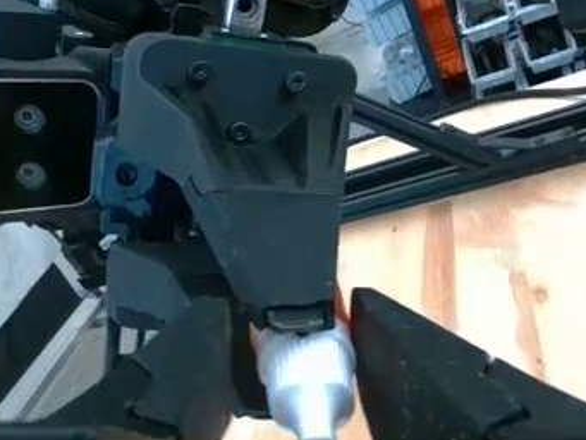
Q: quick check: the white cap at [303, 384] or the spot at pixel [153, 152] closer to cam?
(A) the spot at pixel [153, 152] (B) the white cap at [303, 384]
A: (B)
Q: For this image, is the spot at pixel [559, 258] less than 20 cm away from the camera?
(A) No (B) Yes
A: (A)
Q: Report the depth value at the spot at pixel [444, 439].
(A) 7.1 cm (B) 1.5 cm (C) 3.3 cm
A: (A)
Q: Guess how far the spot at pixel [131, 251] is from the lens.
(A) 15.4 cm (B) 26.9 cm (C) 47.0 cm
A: (A)
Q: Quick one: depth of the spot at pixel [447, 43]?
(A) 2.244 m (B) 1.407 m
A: (A)
